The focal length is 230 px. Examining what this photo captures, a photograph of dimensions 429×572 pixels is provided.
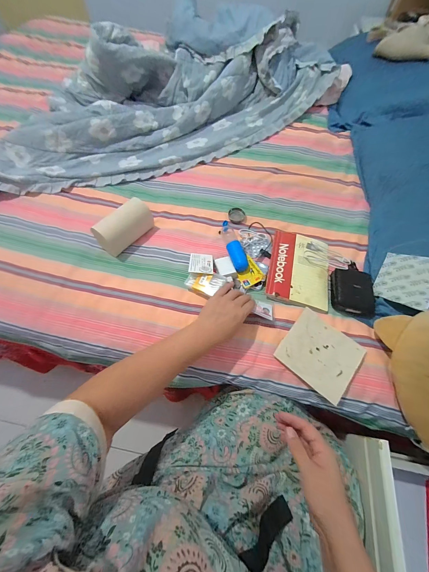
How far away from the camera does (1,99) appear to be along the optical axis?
895 mm

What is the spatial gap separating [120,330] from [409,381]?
55.6 centimetres

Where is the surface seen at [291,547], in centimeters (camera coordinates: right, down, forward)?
(12.0, 40.8, 36.7)

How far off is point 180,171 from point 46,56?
1169 mm

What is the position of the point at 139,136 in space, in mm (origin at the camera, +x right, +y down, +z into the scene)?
(-240, -475, 723)

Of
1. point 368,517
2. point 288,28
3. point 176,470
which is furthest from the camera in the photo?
point 288,28

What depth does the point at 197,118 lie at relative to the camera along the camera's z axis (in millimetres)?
749

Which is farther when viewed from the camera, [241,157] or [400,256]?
[241,157]

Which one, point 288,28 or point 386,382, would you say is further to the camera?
point 288,28

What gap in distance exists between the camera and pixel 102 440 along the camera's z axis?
0.275m

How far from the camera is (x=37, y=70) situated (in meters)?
1.031

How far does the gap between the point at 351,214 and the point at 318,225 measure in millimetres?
114

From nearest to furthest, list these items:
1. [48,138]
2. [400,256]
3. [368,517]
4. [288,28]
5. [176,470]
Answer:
[176,470] < [368,517] < [400,256] < [48,138] < [288,28]

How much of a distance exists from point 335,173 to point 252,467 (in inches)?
31.86

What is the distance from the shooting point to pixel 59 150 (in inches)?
26.74

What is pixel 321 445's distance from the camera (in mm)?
313

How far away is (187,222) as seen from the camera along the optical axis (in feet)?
1.998

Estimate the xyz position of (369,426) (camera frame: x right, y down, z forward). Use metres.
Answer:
(0.316, 0.286, 0.478)

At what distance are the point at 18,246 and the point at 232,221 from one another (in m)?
0.565

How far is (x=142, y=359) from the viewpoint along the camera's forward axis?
0.349m

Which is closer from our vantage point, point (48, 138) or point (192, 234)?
point (192, 234)

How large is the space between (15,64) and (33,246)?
3.504ft

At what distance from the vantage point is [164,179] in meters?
0.704
